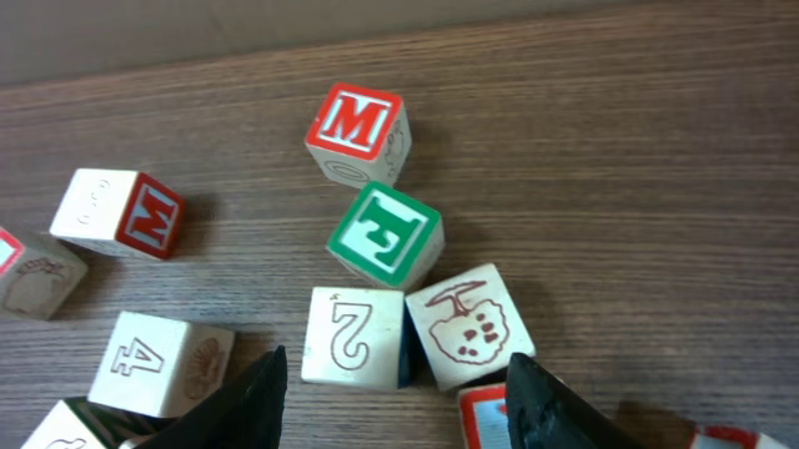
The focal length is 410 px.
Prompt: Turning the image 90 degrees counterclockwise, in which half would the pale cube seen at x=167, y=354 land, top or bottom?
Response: Bottom

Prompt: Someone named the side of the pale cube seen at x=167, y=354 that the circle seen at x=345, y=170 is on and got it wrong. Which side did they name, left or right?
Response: Left

